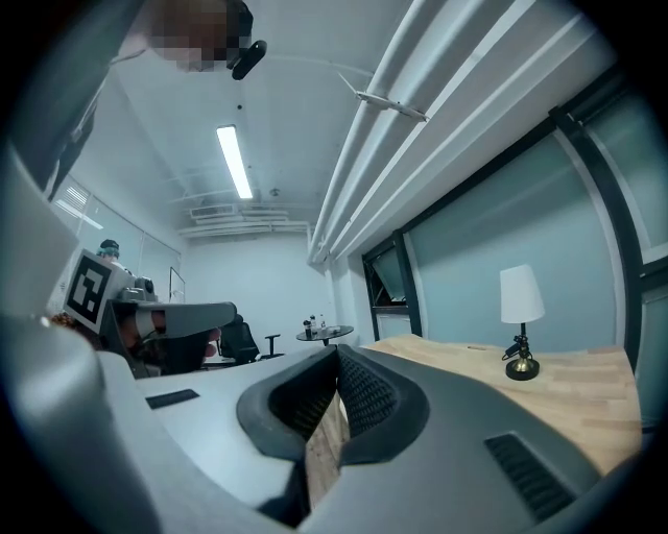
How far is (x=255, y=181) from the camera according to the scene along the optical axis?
94.03 inches

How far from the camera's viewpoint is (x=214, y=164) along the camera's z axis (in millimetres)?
1819

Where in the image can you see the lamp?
(521, 318)

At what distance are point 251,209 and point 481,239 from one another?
11.514 ft

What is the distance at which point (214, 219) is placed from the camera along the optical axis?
2.48 metres

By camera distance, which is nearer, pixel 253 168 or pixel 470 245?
pixel 470 245

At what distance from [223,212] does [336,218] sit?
2361mm

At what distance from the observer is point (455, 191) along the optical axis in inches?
38.67

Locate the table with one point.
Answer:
(543, 387)

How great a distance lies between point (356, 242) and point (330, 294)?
127.5 centimetres

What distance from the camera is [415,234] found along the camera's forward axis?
1535 mm

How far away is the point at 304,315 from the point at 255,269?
139.1 cm

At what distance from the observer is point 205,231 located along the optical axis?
2.52 metres

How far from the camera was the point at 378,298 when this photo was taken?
96.30 inches

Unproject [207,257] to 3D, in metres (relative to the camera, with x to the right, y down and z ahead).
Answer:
(-2.774, -0.257, 2.817)

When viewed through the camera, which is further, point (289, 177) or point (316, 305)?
point (316, 305)

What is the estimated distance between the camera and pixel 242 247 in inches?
121.25

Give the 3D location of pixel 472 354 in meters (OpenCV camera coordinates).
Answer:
(0.676, 0.425, 0.582)

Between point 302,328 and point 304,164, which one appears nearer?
point 304,164
